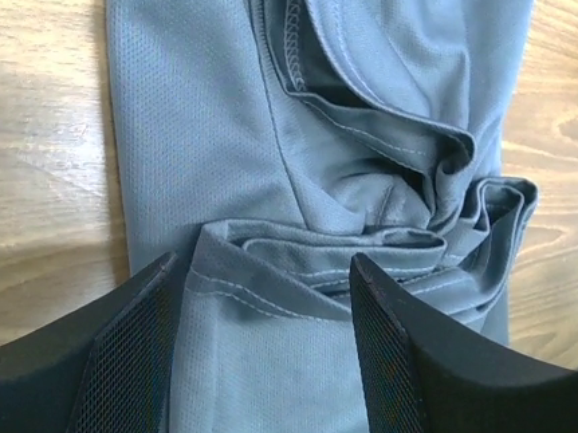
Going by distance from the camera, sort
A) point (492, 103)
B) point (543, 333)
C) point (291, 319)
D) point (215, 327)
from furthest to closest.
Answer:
point (543, 333)
point (492, 103)
point (291, 319)
point (215, 327)

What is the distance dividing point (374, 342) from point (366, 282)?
0.018 metres

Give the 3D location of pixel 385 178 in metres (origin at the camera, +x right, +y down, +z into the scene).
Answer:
(0.040, -0.016, 0.218)

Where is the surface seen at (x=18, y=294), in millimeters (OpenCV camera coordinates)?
(-80, 23, 153)

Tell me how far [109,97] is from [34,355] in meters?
0.105

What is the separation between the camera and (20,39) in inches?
5.77

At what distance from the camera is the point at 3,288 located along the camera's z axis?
0.151 meters

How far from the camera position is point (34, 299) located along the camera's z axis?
0.513ft

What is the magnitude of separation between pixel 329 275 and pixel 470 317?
0.235ft

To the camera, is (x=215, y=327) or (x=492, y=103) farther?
(x=492, y=103)

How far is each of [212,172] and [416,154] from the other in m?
0.079

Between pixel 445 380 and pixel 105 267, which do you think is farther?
pixel 105 267

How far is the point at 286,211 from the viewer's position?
0.189 meters

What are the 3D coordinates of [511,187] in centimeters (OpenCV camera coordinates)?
(11.0, -1.5, 25.8)

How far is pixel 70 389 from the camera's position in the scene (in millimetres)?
73

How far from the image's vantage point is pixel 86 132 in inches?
6.32

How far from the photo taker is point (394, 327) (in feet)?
0.300

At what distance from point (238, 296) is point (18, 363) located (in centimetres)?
10.9

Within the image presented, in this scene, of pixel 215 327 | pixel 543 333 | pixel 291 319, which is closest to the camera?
pixel 215 327

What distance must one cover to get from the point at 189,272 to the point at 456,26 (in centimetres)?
16.5

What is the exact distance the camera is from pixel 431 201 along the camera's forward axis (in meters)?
0.213

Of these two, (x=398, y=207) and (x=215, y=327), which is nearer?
(x=215, y=327)

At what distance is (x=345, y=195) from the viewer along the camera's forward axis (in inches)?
8.17
